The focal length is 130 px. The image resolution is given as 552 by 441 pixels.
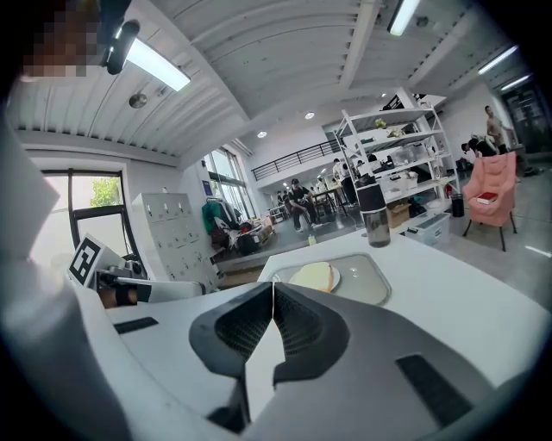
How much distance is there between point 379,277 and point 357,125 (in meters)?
2.222

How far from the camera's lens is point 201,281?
6.119 ft

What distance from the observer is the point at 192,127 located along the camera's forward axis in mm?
1765

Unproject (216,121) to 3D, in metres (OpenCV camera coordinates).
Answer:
(-1.045, -1.783, 1.906)

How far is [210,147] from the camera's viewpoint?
2290 millimetres

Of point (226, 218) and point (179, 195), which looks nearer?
point (179, 195)

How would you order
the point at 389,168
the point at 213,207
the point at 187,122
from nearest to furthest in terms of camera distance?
the point at 389,168, the point at 187,122, the point at 213,207

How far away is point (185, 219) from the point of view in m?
1.969

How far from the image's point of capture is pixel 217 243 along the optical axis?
288.1cm

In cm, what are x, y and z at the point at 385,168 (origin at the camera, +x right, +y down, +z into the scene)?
(144.8, -69.5, 135.9)

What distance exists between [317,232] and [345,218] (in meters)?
0.845

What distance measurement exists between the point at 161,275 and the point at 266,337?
2.028 m

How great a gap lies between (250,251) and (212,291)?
1.111 meters

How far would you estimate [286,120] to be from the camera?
4.576 metres

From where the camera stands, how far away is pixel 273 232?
3.951 metres

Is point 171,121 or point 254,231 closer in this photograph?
point 171,121

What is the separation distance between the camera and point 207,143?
222.4cm

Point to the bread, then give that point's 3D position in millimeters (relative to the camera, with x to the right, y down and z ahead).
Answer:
(316, 276), at (112, 151, 328)
